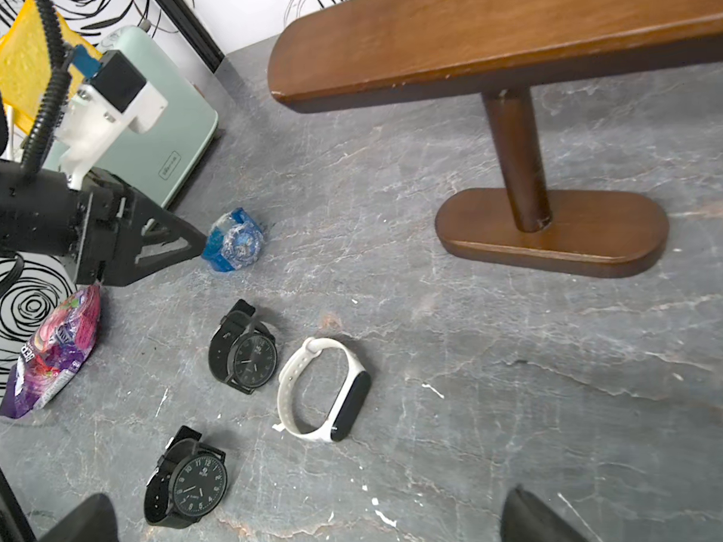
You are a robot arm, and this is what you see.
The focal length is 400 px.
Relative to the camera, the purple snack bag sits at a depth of 19.0 inches.
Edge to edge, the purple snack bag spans 2.8 inches.
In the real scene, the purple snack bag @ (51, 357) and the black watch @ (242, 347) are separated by 12.5 inches, point to point.
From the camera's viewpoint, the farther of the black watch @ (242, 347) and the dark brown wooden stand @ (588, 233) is the black watch.
